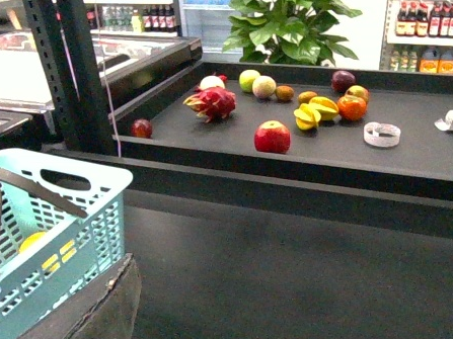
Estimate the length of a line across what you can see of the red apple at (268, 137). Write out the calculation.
True size ≈ 9.0 cm
Endpoints: (254, 137), (290, 137)
Size in the image = 290 − 254 = 36 px
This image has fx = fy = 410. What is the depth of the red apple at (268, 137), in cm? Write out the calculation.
Distance from the camera = focal length × true size / size in the image = 410 × 9.0 / 36 = 102.5 cm
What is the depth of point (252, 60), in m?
2.329
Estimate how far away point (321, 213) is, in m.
0.800
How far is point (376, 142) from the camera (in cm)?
108.5
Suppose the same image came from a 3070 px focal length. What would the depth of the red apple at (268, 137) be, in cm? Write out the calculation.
Distance from the camera = focal length × true size / size in the image = 3070 × 9.0 / 36 = 767.5 cm
